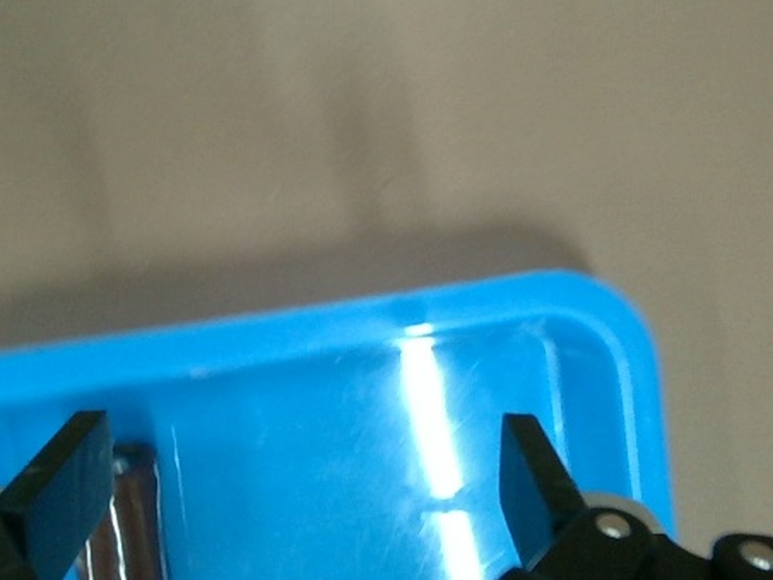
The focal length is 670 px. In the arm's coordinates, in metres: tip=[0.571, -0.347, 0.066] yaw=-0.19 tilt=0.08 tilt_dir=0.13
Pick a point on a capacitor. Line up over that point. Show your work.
Capacitor: pixel (129, 536)
Going straight down, the gripper lands at: (303, 363)
Error right in the image ≈ -0.057 m
Error up in the image ≈ -0.048 m
Image right, in the arm's axes = (cos(yaw), sin(yaw)) = (cos(-0.19), sin(-0.19)) = (0.982, -0.189)
Image up, in the arm's axes = (-sin(yaw), cos(yaw)) = (0.189, 0.982)
Move = error right · image right + error up · image up = -0.057 · (0.982, -0.189) + (-0.048) · (0.189, 0.982) = (-0.065, -0.036) m
New position = tip + move = (0.571, -0.347) + (-0.065, -0.036) = (0.506, -0.383) m
Length of the move = √((-0.065)² + (-0.036)²) = 0.074 m
Already lined up (within 0.02 m)? 0.074 ≥ 0.02, so no
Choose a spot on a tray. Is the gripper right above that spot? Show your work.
Tray: pixel (308, 397)
Going straight down, the gripper lands at: (303, 363)
Error right in the image ≈ 0.001 m
Error up in the image ≈ -0.013 m
Image right, in the arm's axes = (cos(yaw), sin(yaw)) = (cos(-0.19), sin(-0.19)) = (0.982, -0.189)
Image up, in the arm's axes = (-sin(yaw), cos(yaw)) = (0.189, 0.982)
Move = error right · image right + error up · image up = 0.001 · (0.982, -0.189) + (-0.013) · (0.189, 0.982) = (-0.001, -0.013) m
New position = tip + move = (0.571, -0.347) + (-0.001, -0.013) = (0.570, -0.360) m
Length of the move = √((-0.001)² + (-0.013)²) = 0.013 m
Lined up (within 0.02 m)? 0.013 < 0.02, so yes
